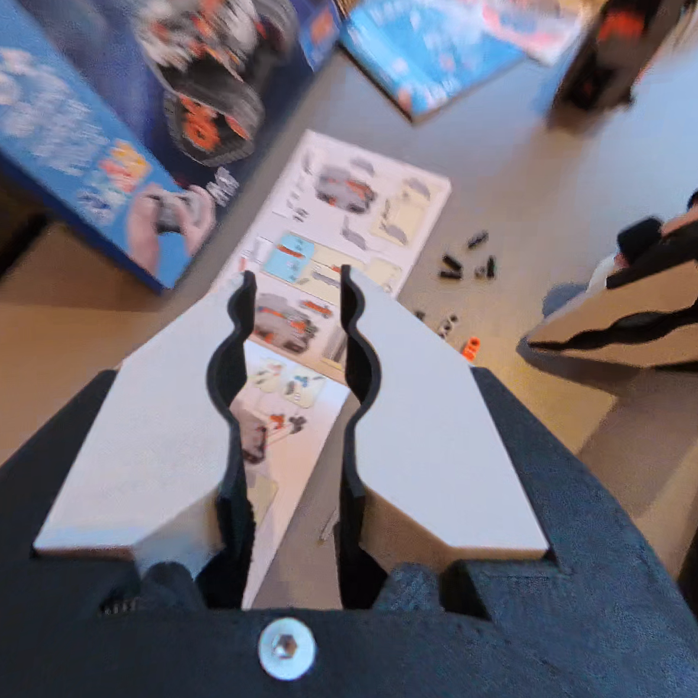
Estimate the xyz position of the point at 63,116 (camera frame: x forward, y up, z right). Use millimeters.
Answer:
(233, 125, -154)

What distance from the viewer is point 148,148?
278 mm

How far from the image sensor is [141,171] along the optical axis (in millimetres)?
280

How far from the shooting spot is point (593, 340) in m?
0.312

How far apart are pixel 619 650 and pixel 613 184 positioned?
0.398m

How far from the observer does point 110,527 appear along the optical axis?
6.5cm

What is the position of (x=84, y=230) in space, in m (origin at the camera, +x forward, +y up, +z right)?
(0.264, 0.071, -0.158)

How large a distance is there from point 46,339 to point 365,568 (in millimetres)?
278

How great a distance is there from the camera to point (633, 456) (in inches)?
12.88

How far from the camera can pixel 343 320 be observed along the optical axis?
0.435ft

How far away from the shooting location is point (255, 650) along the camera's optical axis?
0.052 metres

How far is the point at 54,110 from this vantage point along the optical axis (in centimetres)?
22.9

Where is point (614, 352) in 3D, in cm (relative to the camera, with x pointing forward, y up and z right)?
(30.4, 0.0, 15.6)

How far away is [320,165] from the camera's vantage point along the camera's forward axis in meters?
0.380
